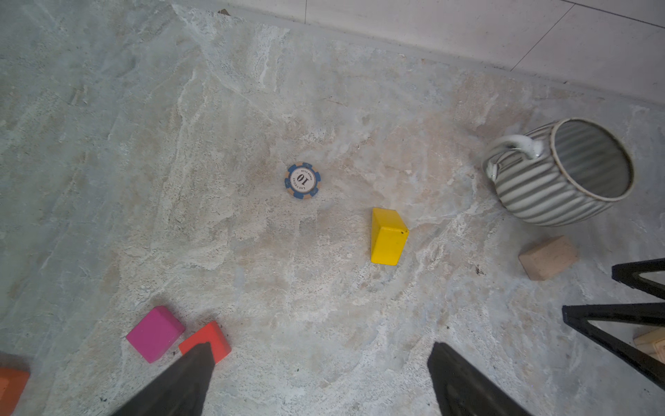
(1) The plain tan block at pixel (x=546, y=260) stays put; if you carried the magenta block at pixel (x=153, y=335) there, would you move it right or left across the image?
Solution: right
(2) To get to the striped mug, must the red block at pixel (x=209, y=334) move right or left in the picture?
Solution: right
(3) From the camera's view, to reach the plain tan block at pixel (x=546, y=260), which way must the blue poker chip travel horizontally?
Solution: right
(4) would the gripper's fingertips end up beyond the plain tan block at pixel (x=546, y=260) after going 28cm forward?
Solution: yes
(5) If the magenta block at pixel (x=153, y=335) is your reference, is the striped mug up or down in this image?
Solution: up
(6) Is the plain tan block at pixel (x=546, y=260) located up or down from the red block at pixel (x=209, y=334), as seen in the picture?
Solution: up
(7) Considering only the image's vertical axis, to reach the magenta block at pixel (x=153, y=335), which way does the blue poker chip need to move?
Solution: down
